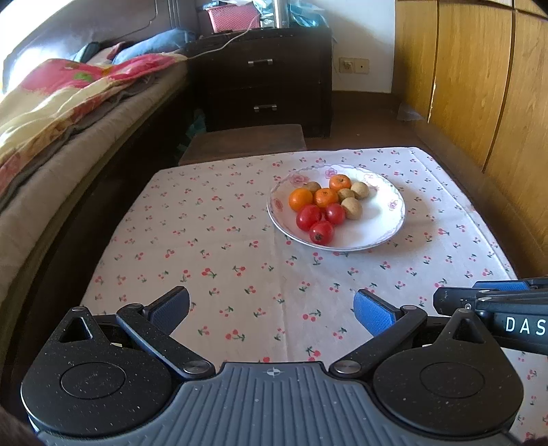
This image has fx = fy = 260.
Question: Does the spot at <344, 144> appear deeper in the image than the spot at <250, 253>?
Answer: Yes

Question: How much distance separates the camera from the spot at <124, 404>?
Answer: 0.041 m

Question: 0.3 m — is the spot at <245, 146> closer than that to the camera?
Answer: No

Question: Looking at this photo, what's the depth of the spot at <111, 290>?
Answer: 0.284 m

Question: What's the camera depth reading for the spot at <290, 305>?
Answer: 0.266 m

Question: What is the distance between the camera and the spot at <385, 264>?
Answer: 0.289 m

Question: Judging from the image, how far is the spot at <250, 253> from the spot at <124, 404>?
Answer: 0.282 m

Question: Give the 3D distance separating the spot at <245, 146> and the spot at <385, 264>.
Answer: 0.394 m

